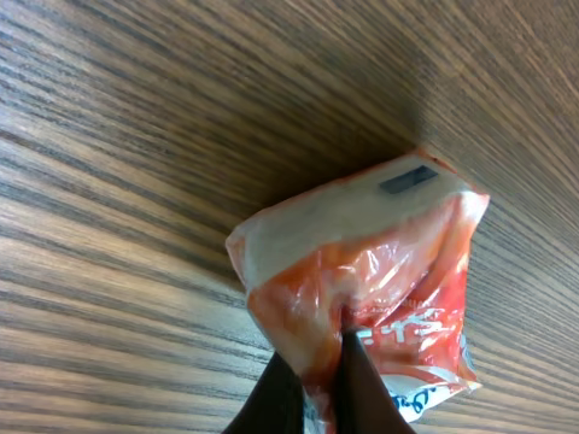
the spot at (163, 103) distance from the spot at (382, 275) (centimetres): 5.3
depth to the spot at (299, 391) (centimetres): 7.5
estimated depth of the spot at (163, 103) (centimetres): 7.5
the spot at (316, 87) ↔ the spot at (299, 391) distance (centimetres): 6.1
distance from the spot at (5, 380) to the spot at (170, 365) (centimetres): 3.5
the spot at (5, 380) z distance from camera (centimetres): 9.4
